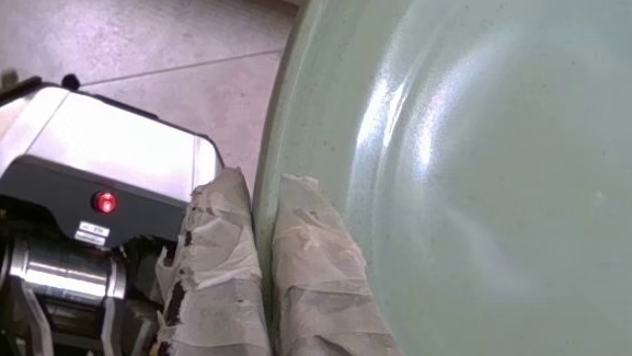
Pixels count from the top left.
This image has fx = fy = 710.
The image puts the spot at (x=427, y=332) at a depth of 16.3cm.
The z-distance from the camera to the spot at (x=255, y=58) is 120.9cm.
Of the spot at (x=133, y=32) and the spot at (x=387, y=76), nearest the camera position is the spot at (x=387, y=76).
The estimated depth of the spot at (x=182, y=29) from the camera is 112.4cm.
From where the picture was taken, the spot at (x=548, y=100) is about 16.8cm away.
